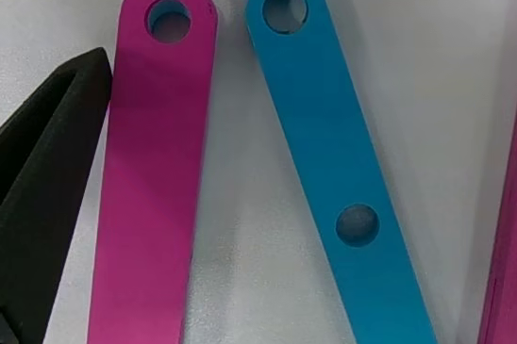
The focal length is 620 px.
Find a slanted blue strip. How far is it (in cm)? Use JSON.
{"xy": [341, 189], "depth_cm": 13.6}
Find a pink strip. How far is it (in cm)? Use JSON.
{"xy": [148, 198], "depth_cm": 13.0}
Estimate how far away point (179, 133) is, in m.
0.13
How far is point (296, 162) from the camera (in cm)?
13.5
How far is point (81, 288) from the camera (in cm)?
13.9
